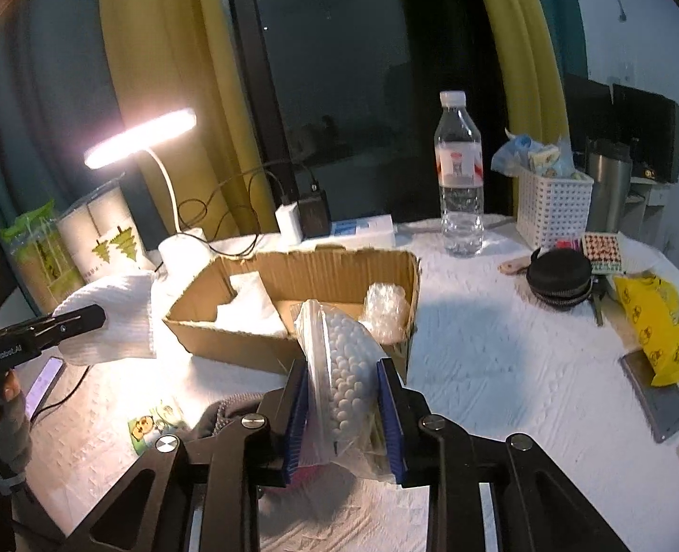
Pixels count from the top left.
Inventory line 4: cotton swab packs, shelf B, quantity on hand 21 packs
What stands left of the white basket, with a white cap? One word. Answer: Bottle
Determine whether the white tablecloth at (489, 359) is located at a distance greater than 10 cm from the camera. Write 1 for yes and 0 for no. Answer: 1
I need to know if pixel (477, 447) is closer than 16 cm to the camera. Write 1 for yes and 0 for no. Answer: 1
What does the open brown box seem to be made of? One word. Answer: Cardboard
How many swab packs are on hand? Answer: 21 packs
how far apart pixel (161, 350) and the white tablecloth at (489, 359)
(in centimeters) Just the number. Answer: 39.3
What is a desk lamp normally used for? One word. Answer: Lighting
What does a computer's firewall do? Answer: Filters network traffic
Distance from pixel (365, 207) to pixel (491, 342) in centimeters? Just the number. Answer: 74.7
